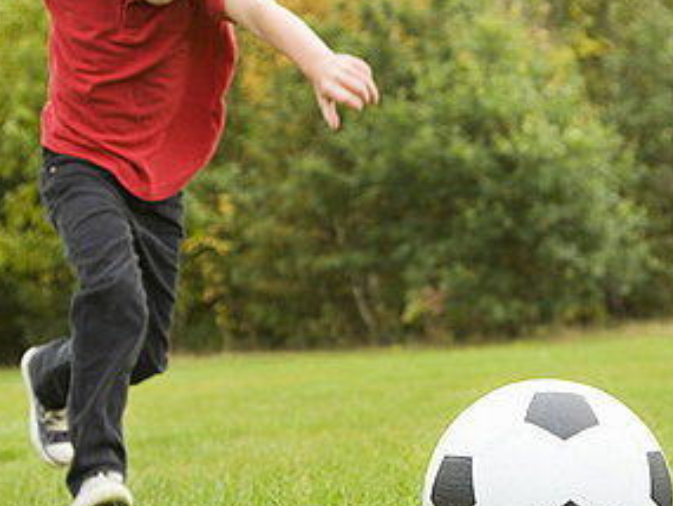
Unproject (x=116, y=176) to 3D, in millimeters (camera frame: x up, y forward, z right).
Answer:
(286, 4411, -824)

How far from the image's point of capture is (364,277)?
27.9 m

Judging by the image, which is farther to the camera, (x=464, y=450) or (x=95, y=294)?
(x=95, y=294)

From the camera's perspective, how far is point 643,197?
29576mm

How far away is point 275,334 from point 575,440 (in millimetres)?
26921

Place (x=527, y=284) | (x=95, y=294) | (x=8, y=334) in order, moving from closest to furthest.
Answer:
(x=95, y=294), (x=527, y=284), (x=8, y=334)

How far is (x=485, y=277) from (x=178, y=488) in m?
20.6

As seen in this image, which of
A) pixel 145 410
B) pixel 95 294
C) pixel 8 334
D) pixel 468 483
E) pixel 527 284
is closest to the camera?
pixel 468 483

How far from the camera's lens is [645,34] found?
29125 millimetres

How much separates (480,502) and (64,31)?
2.55m

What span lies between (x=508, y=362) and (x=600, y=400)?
13.0m

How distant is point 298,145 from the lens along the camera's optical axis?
1086 inches

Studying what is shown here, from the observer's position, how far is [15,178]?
28934 mm

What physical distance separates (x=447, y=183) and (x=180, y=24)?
21.3 m

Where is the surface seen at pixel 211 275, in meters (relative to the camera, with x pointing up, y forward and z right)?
(-0.58, 29.65, -3.18)

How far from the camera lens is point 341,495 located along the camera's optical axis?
4.40 m

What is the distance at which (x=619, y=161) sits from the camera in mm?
27133

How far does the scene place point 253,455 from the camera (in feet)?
20.9

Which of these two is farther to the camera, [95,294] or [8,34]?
[8,34]

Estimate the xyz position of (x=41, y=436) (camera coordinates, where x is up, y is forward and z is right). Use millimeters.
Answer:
(-837, 5298, -1350)

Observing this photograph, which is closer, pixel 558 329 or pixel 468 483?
pixel 468 483

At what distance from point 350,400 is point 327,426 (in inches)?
97.7

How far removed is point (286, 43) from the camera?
3.77 meters
